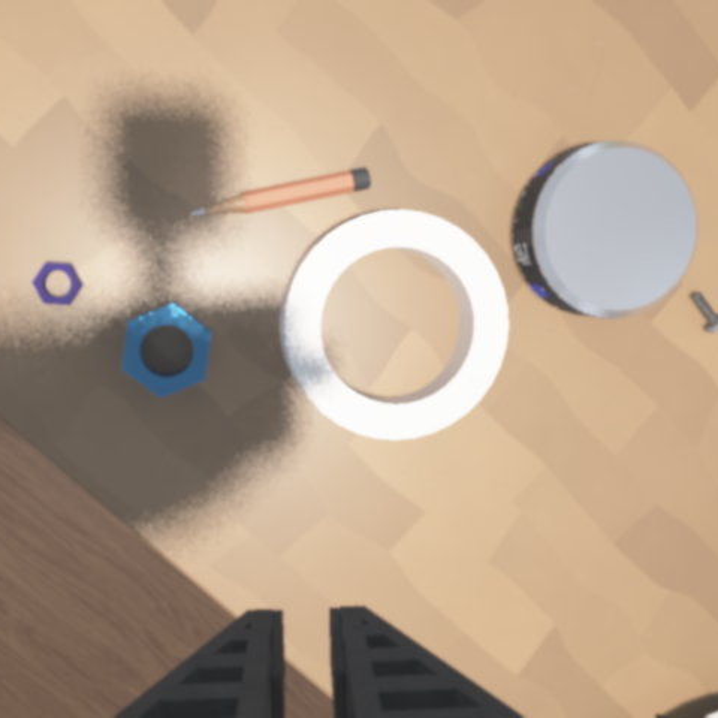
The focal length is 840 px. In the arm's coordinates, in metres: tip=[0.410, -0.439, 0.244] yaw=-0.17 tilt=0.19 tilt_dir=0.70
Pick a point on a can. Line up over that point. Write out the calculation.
Can: at (606, 231)
Going straight down, the gripper lands at: (224, 383)
Error right in the picture ≈ 0.182 m
Error up in the picture ≈ 0.070 m
Picture right, in the arm's axes = (cos(yaw), sin(yaw)) = (cos(-0.17), sin(-0.17)) = (0.986, -0.169)
Picture up, in the arm's axes = (-sin(yaw), cos(yaw)) = (0.169, 0.986)
Move = error right × picture right + error up × picture up = 0.182 × (0.986, -0.169) + 0.070 × (0.169, 0.986) = (0.191, 0.038) m
Goal = tip + move = (0.410, -0.439) + (0.191, 0.038) = (0.601, -0.401) m
Length of the move = √(0.191² + 0.038²) = 0.195 m
Lined up before the move (within 0.02 m)? 0.195 ≥ 0.02, so no
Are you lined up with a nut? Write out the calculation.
Nut: at (154, 376)
Going straight down, the gripper lands at: (224, 383)
Error right in the picture ≈ -0.033 m
Error up in the picture ≈ 0.008 m
Picture right, in the arm's axes = (cos(yaw), sin(yaw)) = (cos(-0.17), sin(-0.17)) = (0.986, -0.169)
Picture up, in the arm's axes = (-sin(yaw), cos(yaw)) = (0.169, 0.986)
Move = error right × picture right + error up × picture up = -0.033 × (0.986, -0.169) + 0.008 × (0.169, 0.986) = (-0.031, 0.013) m
Goal = tip + move = (0.410, -0.439) + (-0.031, 0.013) = (0.379, -0.426) m
Length of the move = √((-0.031)² + 0.013²) = 0.034 m
Lined up (within 0.02 m)? 0.034 ≥ 0.02, so no
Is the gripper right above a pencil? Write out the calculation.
Pencil: at (292, 193)
Going straight down, the gripper lands at: (224, 383)
Error right in the picture ≈ 0.035 m
Error up in the picture ≈ 0.091 m
Picture right, in the arm's axes = (cos(yaw), sin(yaw)) = (cos(-0.17), sin(-0.17)) = (0.986, -0.169)
Picture up, in the arm's axes = (-sin(yaw), cos(yaw)) = (0.169, 0.986)
Move = error right × picture right + error up × picture up = 0.035 × (0.986, -0.169) + 0.091 × (0.169, 0.986) = (0.050, 0.084) m
Goal = tip + move = (0.410, -0.439) + (0.050, 0.084) = (0.460, -0.355) m
Length of the move = √(0.050² + 0.084²) = 0.098 m
Lined up (within 0.02 m)? 0.098 ≥ 0.02, so no
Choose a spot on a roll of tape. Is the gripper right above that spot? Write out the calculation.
Roll of tape: at (465, 356)
Going straight down, the gripper lands at: (224, 383)
Error right in the picture ≈ 0.116 m
Error up in the picture ≈ 0.011 m
Picture right, in the arm's axes = (cos(yaw), sin(yaw)) = (cos(-0.17), sin(-0.17)) = (0.986, -0.169)
Picture up, in the arm's axes = (-sin(yaw), cos(yaw)) = (0.169, 0.986)
Move = error right × picture right + error up × picture up = 0.116 × (0.986, -0.169) + 0.011 × (0.169, 0.986) = (0.116, -0.009) m
Goal = tip + move = (0.410, -0.439) + (0.116, -0.009) = (0.526, -0.448) m
Length of the move = √(0.116² + (-0.009)²) = 0.116 m
Lined up (within 0.02 m)? 0.116 ≥ 0.02, so no
